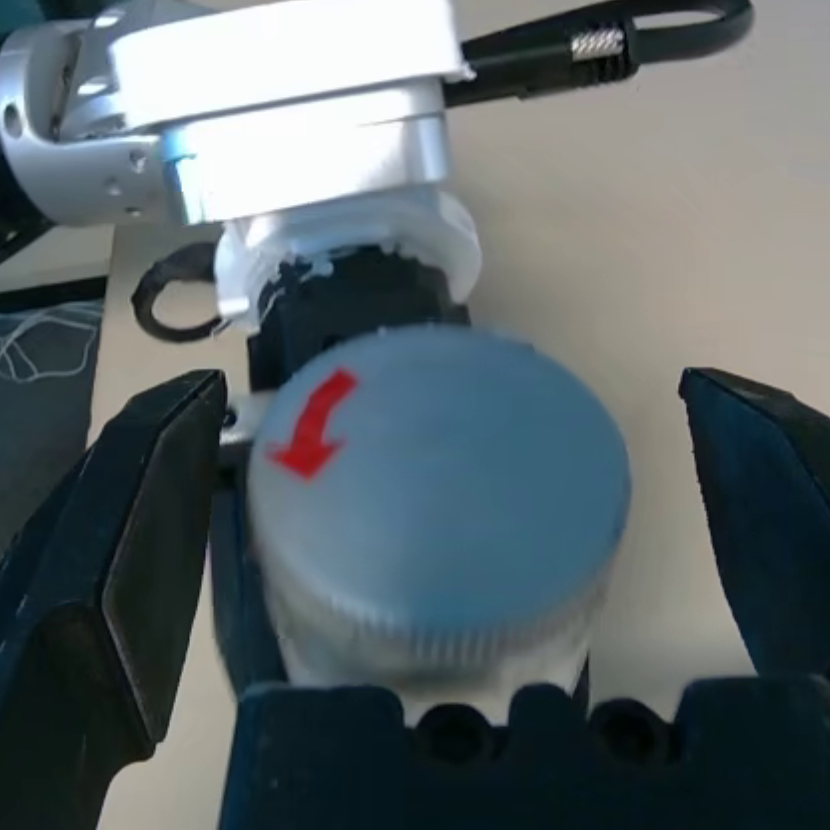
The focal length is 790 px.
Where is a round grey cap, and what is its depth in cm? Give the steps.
Location: (437, 469)
Opposite edges: (250, 510), (627, 477)
Size in the image = sqrt((627 - 250)**2 + (510 - 477)**2) = 378 px
Actual size ~ 5.0 cm
Depth = focal length * actual size / size in the image = 790 * 5.0 / 378 = 10.4 cm
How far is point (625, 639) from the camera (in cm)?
26.5
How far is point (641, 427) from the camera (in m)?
0.32
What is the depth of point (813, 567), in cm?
8.5
